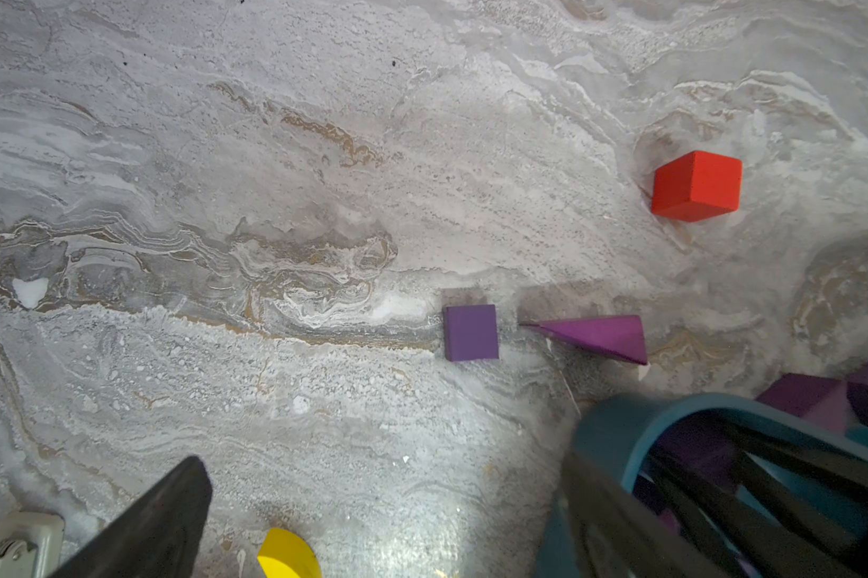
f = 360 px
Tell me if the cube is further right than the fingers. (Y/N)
Y
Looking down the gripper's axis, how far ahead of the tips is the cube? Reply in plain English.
10.5 centimetres.
